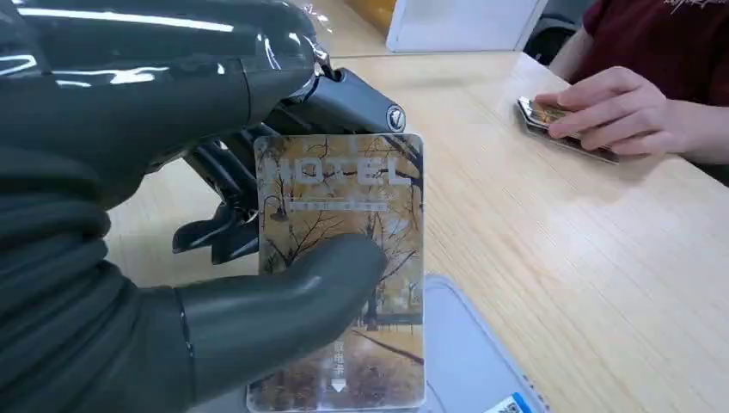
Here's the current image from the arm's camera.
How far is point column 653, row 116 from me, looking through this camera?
roughly 34.2 cm
